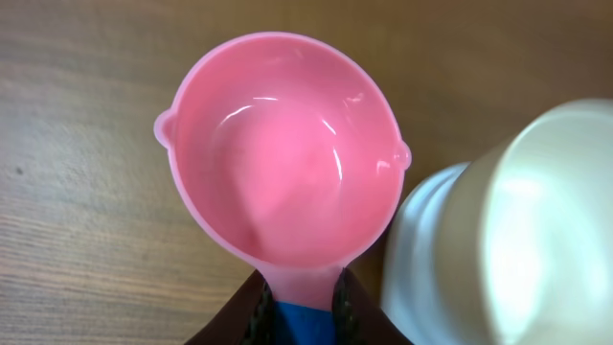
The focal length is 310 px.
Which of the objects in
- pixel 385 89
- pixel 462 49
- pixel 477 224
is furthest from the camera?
pixel 462 49

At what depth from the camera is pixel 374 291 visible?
22.2cm

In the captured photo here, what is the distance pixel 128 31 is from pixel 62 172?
10.9 centimetres

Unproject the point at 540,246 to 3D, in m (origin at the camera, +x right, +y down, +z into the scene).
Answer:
(0.170, 0.053, 0.223)

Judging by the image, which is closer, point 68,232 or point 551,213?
point 68,232

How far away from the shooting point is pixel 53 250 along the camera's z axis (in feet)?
0.60

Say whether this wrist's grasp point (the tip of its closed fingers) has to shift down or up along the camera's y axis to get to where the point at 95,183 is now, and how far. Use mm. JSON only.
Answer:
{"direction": "up", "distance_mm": 27}

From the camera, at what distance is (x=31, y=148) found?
192mm

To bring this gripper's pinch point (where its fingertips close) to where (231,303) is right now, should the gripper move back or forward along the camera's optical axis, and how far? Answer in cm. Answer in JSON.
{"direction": "back", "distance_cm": 2.6}

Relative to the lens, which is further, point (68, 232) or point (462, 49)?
point (462, 49)

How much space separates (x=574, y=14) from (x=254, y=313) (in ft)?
1.48

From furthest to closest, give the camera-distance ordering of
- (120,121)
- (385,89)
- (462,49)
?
1. (462,49)
2. (385,89)
3. (120,121)

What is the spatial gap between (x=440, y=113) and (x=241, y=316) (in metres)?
0.25

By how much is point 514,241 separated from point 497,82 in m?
0.15

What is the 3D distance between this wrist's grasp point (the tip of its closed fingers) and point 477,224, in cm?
9.2

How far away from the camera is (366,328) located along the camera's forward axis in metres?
0.06

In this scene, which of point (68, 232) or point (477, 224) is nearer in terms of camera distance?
point (477, 224)

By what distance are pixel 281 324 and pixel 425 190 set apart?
0.16 metres

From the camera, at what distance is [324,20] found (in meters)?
0.26

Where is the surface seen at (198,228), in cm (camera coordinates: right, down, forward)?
(-7.1, 3.6, 20.4)

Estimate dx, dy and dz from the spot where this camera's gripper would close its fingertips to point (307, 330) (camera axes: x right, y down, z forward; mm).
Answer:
(1, 6, -16)

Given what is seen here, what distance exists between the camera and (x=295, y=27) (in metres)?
0.25

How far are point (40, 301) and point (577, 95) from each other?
472 mm

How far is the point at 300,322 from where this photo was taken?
0.08 metres

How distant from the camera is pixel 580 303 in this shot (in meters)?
0.21

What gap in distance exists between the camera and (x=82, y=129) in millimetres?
201

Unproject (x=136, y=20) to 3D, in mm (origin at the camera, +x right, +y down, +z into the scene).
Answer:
(-125, -112, 225)
